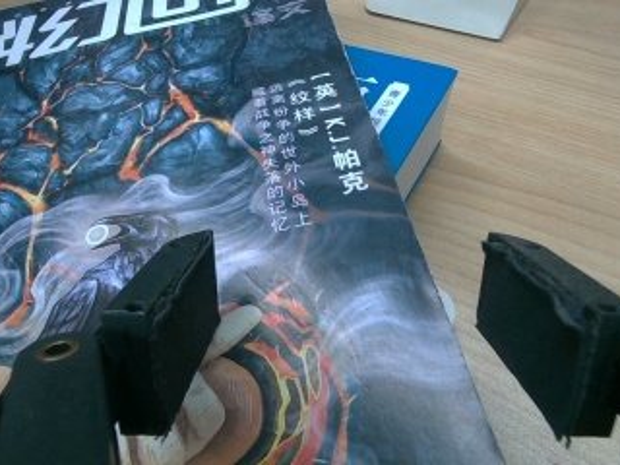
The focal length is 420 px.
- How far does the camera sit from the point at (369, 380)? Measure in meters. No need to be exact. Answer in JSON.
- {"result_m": 0.08}
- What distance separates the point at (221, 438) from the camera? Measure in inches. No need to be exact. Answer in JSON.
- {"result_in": 3}
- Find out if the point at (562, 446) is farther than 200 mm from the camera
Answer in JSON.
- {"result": false}
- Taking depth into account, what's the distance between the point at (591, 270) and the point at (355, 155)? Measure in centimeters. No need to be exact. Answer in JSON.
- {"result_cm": 10}
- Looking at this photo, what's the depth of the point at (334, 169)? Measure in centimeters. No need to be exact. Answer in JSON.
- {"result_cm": 11}
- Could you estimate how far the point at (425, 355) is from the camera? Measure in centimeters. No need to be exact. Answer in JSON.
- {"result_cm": 8}
